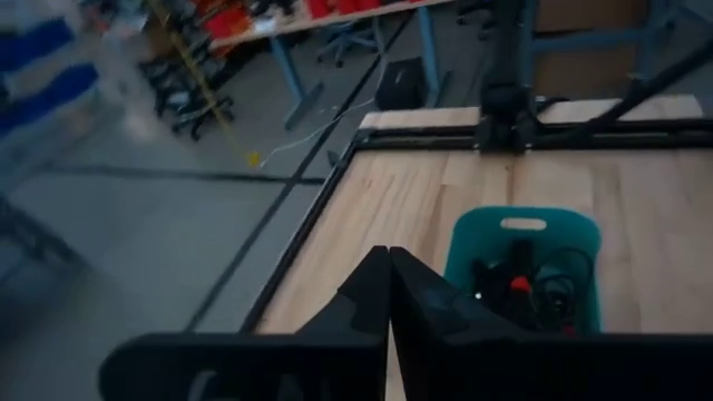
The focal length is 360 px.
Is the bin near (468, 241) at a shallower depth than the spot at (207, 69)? Yes
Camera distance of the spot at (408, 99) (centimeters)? About 272.6 cm
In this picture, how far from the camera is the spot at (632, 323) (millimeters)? About 486 mm
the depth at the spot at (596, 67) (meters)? About 2.187 m
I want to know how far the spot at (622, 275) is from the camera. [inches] About 21.2 in
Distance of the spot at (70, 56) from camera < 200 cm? No
